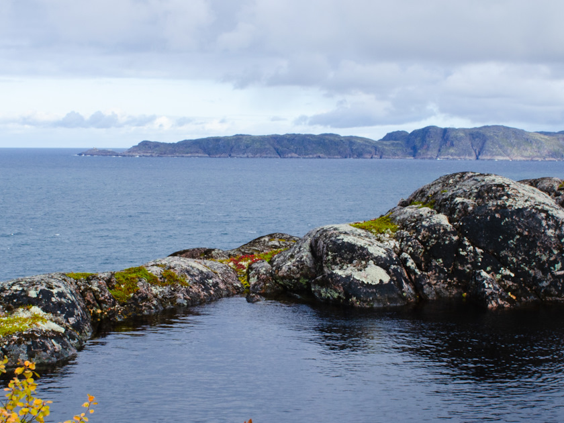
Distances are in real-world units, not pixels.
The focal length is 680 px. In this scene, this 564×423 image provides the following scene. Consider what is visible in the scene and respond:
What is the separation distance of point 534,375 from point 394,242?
19275mm

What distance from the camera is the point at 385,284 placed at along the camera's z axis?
42.2m

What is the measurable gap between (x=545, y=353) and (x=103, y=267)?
5784cm

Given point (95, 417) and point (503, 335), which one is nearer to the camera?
point (95, 417)

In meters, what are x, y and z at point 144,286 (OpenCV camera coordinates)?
(-8.28, 4.56, 40.53)

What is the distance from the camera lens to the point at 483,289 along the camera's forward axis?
4170 cm

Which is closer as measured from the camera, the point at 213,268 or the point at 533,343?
the point at 533,343

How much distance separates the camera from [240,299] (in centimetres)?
4395

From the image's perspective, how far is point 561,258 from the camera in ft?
140

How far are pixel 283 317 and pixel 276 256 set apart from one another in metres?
10.4

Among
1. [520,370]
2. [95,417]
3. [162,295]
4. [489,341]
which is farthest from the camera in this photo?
[162,295]

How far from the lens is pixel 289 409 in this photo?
23.4m

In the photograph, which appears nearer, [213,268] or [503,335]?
[503,335]

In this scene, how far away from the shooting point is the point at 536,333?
113ft

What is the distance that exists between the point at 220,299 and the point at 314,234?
7848 mm

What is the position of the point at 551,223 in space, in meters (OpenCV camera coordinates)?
(17.10, 0.87, 43.75)

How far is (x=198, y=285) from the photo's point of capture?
43.5 metres

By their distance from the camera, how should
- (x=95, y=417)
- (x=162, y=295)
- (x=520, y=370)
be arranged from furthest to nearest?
(x=162, y=295) → (x=520, y=370) → (x=95, y=417)

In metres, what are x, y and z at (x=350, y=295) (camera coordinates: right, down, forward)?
(4.18, 5.18, 41.55)

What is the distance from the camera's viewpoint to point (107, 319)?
122ft

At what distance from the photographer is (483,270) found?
4269cm

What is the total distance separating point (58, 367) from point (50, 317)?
165 inches

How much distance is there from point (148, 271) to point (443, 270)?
739 inches
